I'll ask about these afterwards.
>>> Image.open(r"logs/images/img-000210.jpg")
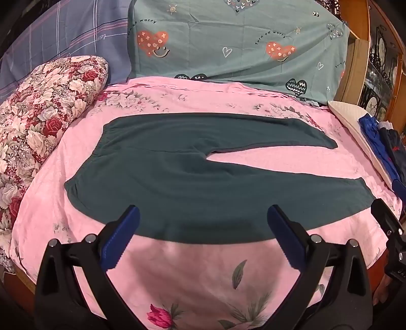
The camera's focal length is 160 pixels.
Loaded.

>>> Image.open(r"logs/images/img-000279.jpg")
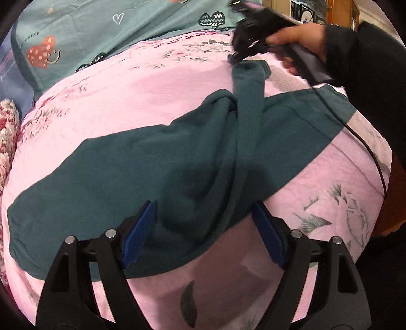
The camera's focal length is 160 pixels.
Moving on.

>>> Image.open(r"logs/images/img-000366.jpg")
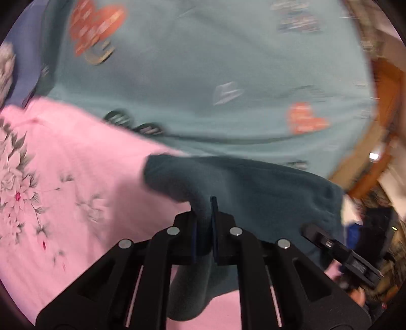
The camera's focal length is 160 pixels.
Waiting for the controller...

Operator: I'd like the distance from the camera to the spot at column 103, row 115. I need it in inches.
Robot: 11 in
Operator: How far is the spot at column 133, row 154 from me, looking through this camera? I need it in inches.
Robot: 10 in
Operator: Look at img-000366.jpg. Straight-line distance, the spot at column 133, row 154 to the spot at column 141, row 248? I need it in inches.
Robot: 9 in
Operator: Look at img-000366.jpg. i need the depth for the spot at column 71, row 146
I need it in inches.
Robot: 8 in
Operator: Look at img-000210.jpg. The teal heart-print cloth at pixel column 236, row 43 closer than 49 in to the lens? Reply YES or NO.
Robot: YES
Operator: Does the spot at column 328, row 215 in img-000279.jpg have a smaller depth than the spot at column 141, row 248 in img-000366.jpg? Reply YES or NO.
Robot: NO
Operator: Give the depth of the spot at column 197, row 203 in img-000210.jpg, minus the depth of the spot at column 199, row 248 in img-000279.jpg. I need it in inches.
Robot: 5 in
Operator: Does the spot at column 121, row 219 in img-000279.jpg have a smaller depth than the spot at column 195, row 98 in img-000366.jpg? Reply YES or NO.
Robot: YES
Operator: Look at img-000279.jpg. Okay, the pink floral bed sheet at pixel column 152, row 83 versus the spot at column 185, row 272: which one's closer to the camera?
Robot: the spot at column 185, row 272
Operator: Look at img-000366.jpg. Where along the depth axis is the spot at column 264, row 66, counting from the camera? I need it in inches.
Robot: 11 in
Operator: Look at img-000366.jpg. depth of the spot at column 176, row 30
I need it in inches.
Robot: 8 in
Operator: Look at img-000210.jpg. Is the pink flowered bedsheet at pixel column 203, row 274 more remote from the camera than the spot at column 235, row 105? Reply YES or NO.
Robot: NO
